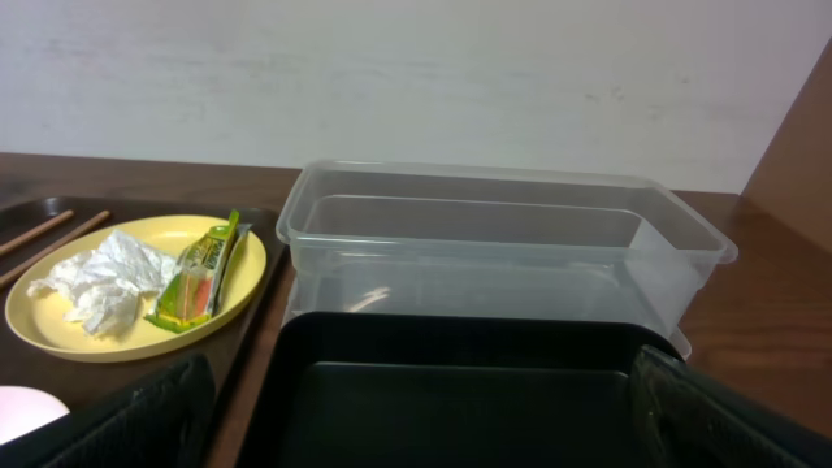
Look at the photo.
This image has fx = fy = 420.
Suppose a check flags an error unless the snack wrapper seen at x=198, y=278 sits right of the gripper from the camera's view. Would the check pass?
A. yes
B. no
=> B.
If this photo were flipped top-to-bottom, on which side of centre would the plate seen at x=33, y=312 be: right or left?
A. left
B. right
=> A.
